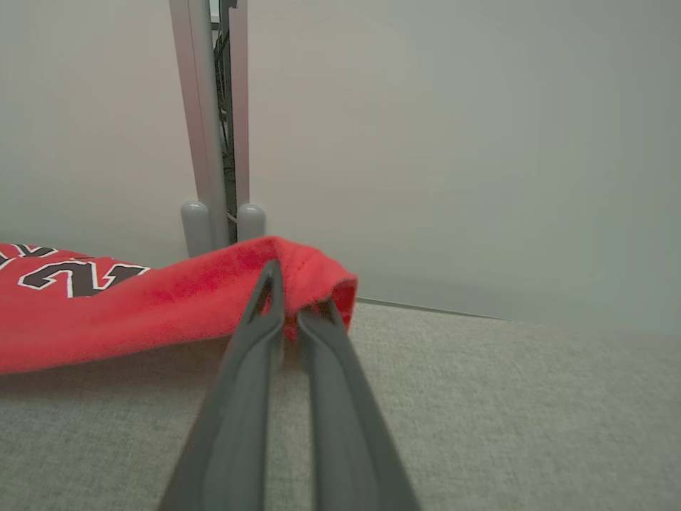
In terms of distance from the camera, by what margin does the post @ (200, 127) exceed the point at (169, 55), in cm?
Roughly 5.3 cm.
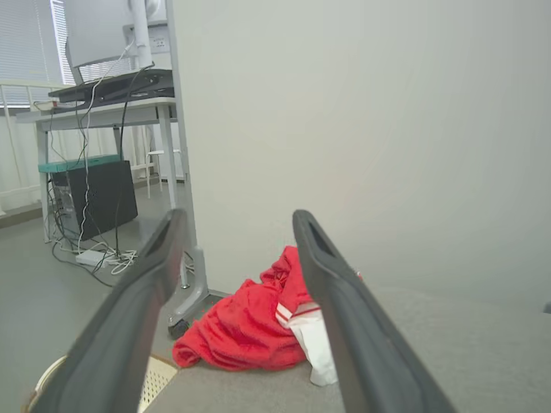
In terms of distance from the camera, by what margin does the point at (34, 70) exceed the point at (130, 310), in cm?
Roughly 226.5 cm.
